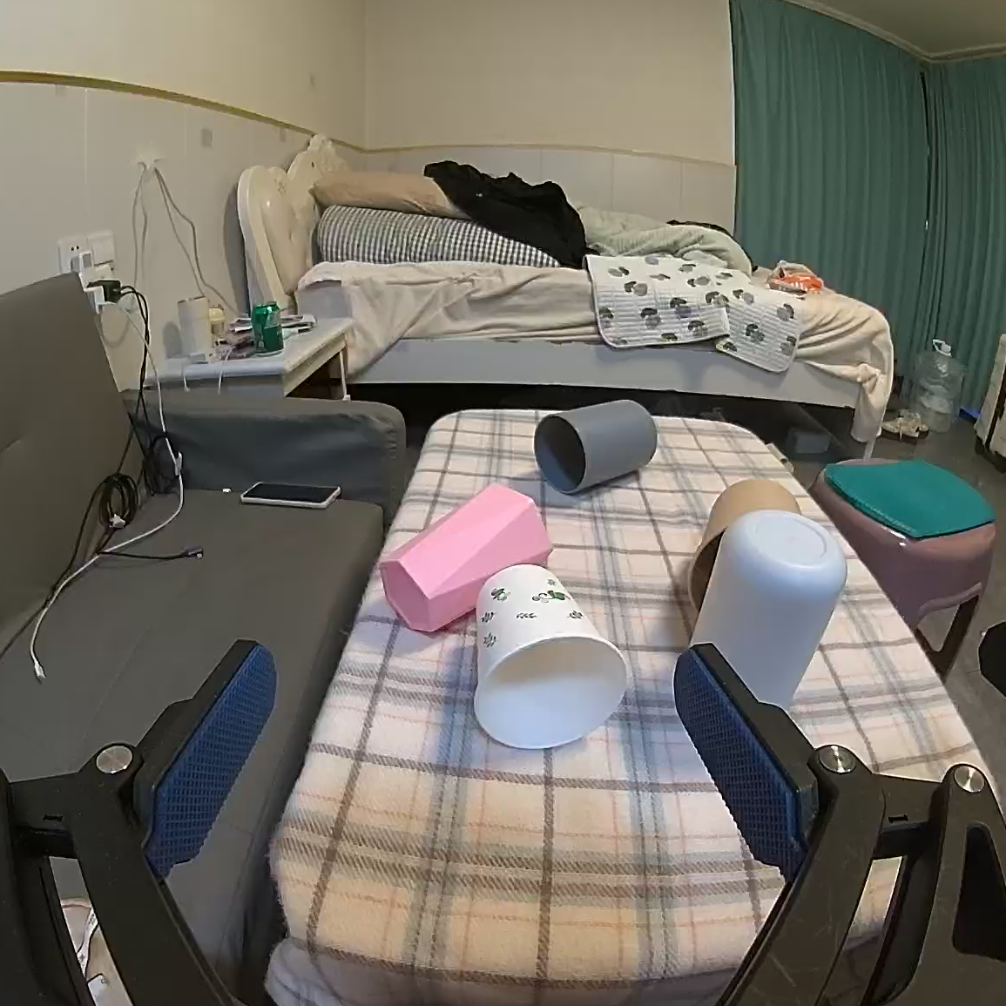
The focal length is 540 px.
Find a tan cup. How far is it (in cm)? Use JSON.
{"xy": [752, 496], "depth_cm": 32.1}
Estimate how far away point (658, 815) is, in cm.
20.7
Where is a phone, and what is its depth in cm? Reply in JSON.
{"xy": [267, 491], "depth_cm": 87.5}
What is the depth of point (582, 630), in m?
0.230
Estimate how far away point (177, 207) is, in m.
1.076
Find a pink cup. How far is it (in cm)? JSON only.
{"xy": [432, 578], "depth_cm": 29.9}
